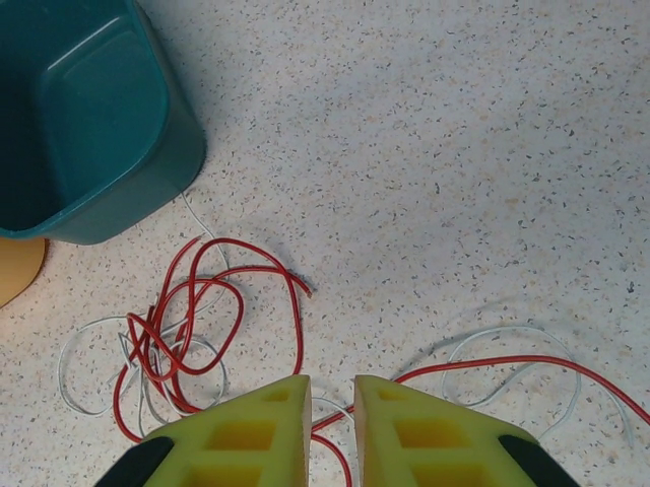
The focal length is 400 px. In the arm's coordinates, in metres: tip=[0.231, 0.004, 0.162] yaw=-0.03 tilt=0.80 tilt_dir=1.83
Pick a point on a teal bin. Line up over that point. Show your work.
Teal bin: at (103, 142)
Spot straight below the gripper: (403, 380)
Error right in the picture ≈ -0.252 m
Error up in the picture ≈ 0.201 m
Picture right, in the arm's axes = (cos(yaw), sin(yaw)) = (cos(-0.03), sin(-0.03)) = (1.000, -0.030)
Picture up, in the arm's axes = (-sin(yaw), cos(yaw)) = (0.030, 1.000)
Move = error right × picture right + error up × picture up = -0.252 × (1.000, -0.030) + 0.201 × (0.030, 1.000) = (-0.246, 0.209) m
Goal = tip + move = (0.231, 0.004) + (-0.246, 0.209) = (-0.015, 0.213) m
Length of the move = √((-0.246)² + 0.209²) = 0.323 m
Lined up already (within 0.02 m)? 0.323 ≥ 0.02, so no
